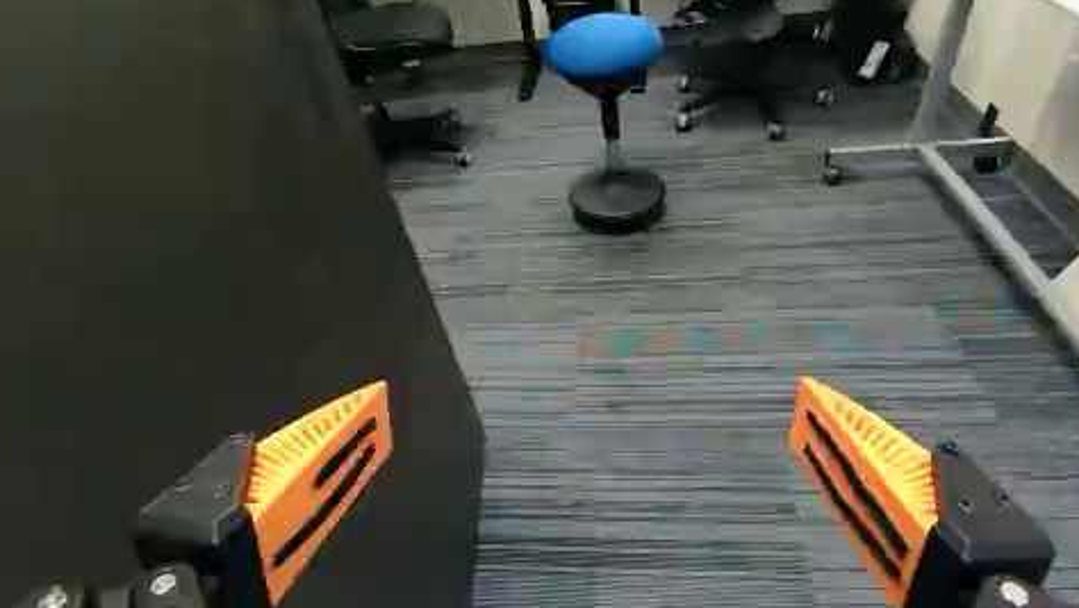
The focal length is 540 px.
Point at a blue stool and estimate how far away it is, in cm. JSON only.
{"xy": [606, 53], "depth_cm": 137.9}
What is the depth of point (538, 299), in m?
1.56
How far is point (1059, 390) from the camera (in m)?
1.15
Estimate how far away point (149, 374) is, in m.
0.32
